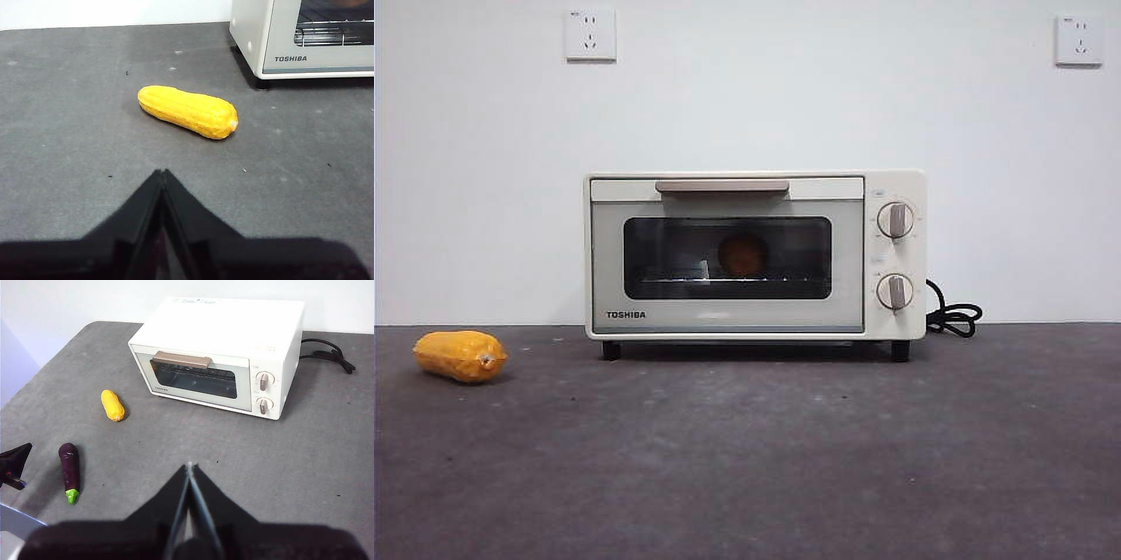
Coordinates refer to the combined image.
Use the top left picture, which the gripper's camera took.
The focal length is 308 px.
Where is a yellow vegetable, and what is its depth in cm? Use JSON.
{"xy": [187, 110], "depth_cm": 34.3}
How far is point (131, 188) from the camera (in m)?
0.291
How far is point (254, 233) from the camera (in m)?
0.246
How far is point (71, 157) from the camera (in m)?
0.333
